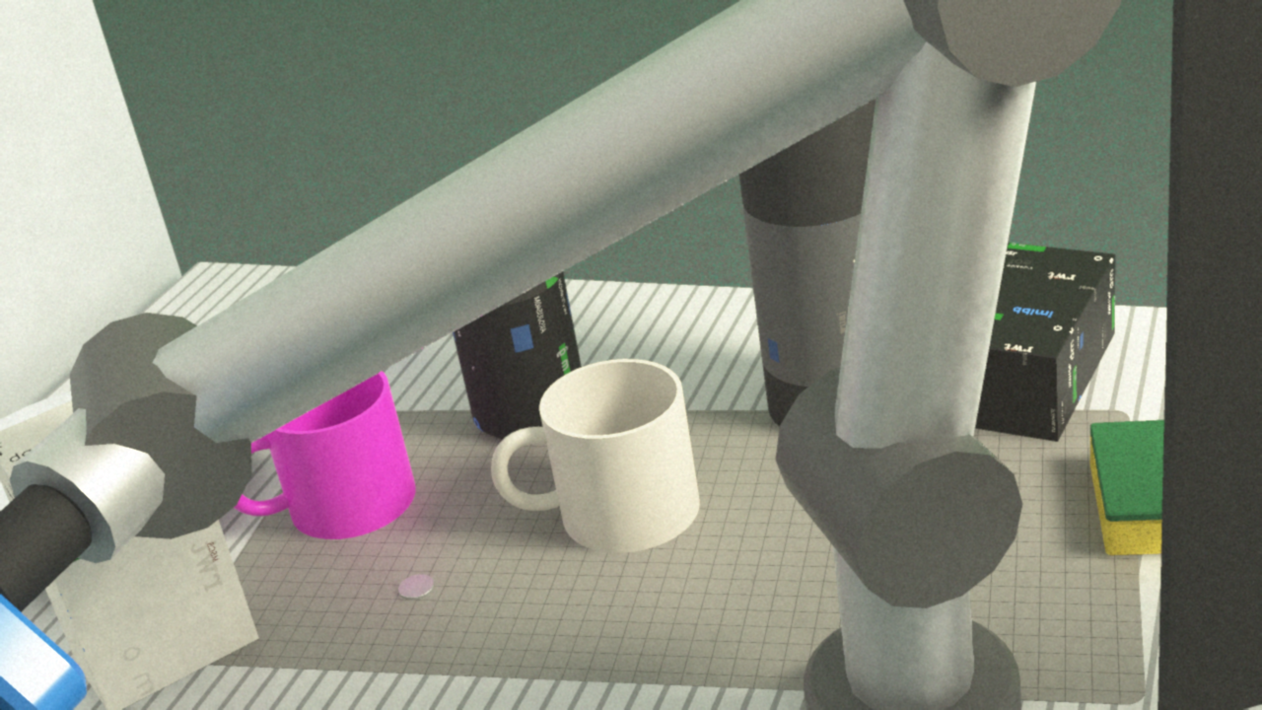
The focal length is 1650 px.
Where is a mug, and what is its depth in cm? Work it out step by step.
Pixel: (612, 471)
Endpoints: (492, 476), (690, 445)
Span in pixels = √((690 − 492)² + (476 − 445)²) = 200 px
Physical span ≈ 12.1 cm
Distance = focal length × physical span / span in pixels = 1650 × 12.1 / 200 = 99.8 cm
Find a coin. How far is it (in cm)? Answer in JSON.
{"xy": [416, 587], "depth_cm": 99.9}
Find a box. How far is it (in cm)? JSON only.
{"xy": [1045, 338], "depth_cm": 101.9}
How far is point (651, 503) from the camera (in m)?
0.99
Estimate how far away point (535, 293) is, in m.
1.07
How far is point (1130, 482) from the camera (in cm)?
93.7
